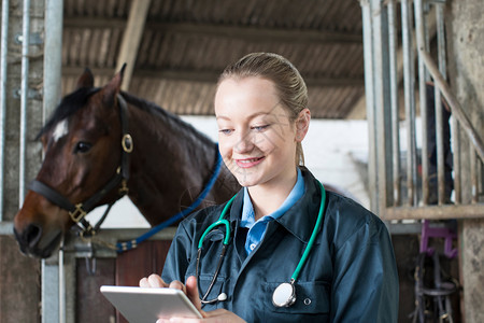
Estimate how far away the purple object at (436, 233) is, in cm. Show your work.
Edges: (428, 220), (428, 253)
True size ≈ 14.9 cm
Size in pixels = 253 − 220 = 33 px
Focal length ≈ 550 px
Distance from the camera = focal length × true size ÷ size in pixels = 550 × 14.9 ÷ 33 = 248.3 cm
